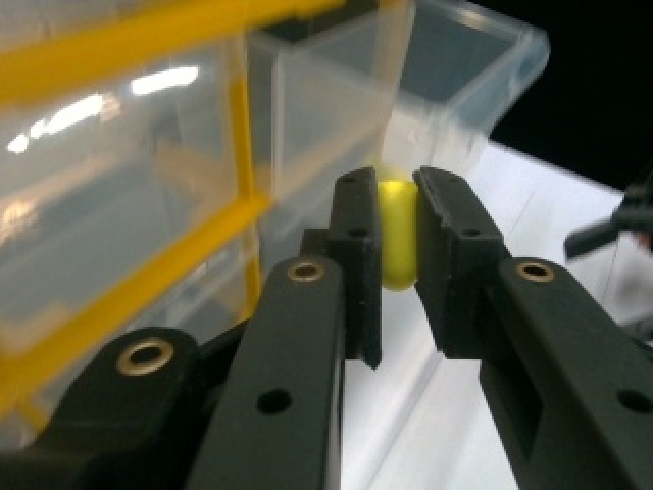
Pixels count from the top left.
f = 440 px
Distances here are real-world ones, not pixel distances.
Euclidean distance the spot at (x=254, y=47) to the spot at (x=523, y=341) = 15 centimetres
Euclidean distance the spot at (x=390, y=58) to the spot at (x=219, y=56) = 12 centimetres
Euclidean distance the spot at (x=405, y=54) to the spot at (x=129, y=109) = 17 centimetres
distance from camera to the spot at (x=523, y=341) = 7 centimetres
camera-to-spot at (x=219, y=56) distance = 17 centimetres
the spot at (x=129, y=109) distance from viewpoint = 15 centimetres
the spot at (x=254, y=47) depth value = 17 centimetres
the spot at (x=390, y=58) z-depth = 25 centimetres
